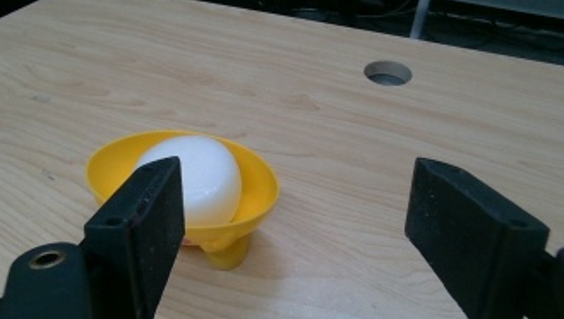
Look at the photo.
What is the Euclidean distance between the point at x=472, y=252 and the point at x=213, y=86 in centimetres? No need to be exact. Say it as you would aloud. Thirty-five centimetres.
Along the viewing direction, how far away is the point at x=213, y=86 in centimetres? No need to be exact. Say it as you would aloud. Thirty-nine centimetres.
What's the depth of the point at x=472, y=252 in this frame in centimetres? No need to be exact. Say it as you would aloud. Eight centimetres.
